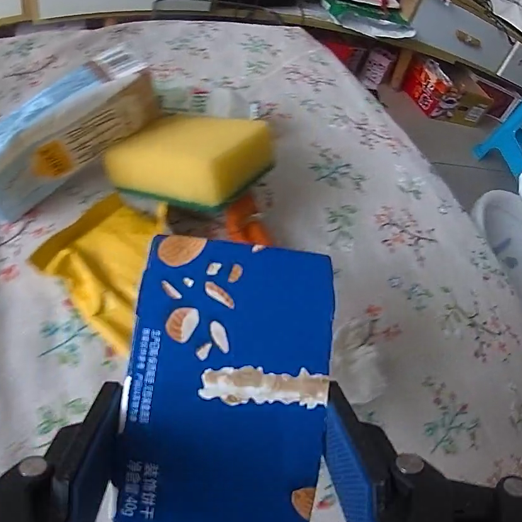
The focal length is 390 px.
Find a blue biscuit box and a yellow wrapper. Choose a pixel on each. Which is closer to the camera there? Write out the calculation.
Blue biscuit box: pixel (233, 376), depth ≈ 10.5 cm
Yellow wrapper: pixel (101, 257), depth ≈ 19.6 cm
Compare the depths: 10.5 < 19.6
Answer: blue biscuit box
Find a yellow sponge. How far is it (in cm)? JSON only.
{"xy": [196, 156], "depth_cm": 17.9}
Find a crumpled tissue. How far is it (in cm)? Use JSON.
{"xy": [359, 357], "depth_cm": 18.6}
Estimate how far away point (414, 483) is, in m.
0.07
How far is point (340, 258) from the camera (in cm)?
23.8
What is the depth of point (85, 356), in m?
0.18
